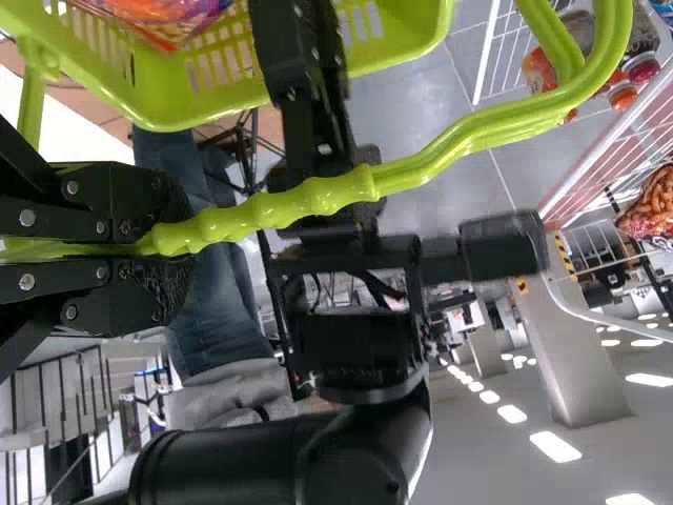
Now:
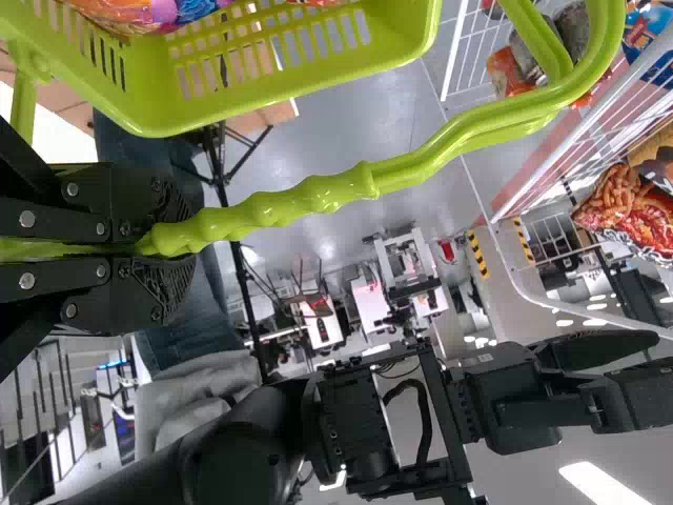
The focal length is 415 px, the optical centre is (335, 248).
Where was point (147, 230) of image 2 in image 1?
on the gripper
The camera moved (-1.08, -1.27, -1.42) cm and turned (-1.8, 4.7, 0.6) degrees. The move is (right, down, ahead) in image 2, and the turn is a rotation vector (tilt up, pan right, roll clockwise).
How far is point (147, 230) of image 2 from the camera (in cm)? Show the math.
In image 1: it moves with the camera, so can't triangulate
Depth by eye ≈ 17.6 cm
